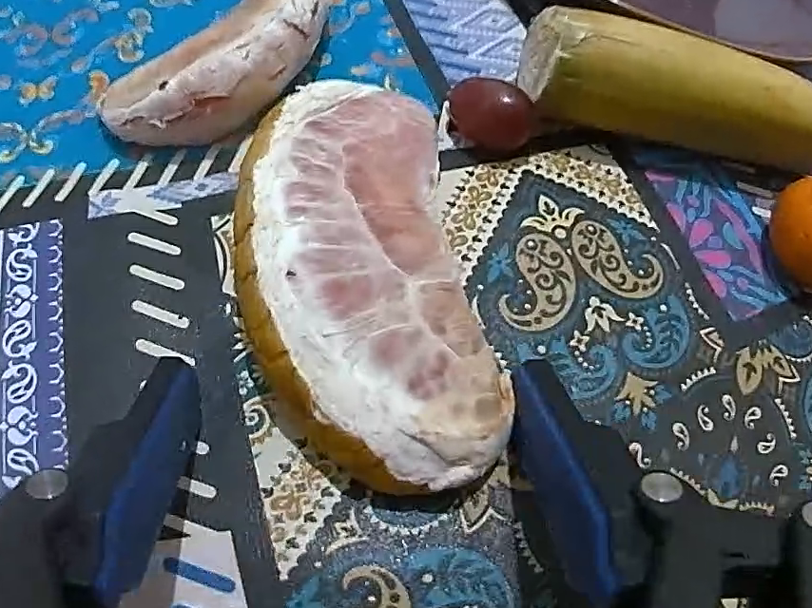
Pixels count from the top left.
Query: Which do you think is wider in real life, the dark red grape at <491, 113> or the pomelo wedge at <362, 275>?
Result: the pomelo wedge
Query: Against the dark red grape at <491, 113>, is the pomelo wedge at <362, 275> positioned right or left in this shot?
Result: left
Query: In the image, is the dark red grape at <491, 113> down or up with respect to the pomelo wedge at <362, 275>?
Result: up
